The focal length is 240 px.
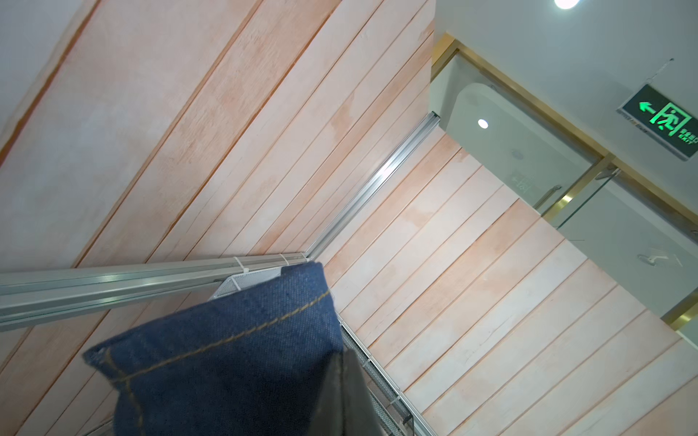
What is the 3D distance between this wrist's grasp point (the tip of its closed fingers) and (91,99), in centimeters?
22.3

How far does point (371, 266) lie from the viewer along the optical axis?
0.69m

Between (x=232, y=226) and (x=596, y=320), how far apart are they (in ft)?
2.62

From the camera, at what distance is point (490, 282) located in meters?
0.61

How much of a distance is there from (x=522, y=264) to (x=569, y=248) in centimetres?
10.7

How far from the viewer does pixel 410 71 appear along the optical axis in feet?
1.58

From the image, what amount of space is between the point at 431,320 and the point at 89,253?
66.0cm

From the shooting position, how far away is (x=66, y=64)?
0.482 feet

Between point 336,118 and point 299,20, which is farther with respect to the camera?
point 336,118

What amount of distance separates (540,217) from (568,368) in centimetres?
33.1

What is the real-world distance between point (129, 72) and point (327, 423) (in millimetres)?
232

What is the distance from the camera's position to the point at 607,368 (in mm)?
547

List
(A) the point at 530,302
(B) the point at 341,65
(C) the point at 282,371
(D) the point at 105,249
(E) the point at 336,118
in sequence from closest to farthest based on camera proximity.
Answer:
(C) the point at 282,371 < (D) the point at 105,249 < (B) the point at 341,65 < (E) the point at 336,118 < (A) the point at 530,302

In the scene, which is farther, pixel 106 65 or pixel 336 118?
pixel 336 118

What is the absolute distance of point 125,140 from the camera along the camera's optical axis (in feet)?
0.65

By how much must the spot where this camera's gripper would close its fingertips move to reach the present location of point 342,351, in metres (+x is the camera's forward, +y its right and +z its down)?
(-0.003, 0.000, -0.005)

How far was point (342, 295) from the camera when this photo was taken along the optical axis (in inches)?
27.68

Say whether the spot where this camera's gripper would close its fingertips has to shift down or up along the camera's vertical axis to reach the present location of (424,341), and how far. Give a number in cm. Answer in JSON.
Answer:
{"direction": "down", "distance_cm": 24.0}

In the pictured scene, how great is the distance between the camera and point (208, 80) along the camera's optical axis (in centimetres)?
21.5

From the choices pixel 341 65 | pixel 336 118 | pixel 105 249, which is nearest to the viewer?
pixel 105 249

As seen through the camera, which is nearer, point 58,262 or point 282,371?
point 282,371

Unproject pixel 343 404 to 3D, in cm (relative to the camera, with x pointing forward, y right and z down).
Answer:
(6.7, 0.0, 4.7)

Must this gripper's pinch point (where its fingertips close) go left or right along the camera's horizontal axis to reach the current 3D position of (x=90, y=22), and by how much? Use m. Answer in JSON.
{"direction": "left", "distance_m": 0.147}

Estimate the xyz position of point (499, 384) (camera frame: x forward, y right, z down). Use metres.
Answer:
(0.597, 0.383, 0.370)

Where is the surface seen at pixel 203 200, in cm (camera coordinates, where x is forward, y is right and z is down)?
(30.7, -17.4, -2.7)

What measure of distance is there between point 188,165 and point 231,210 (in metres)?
0.11

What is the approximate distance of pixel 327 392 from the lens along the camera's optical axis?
72 millimetres
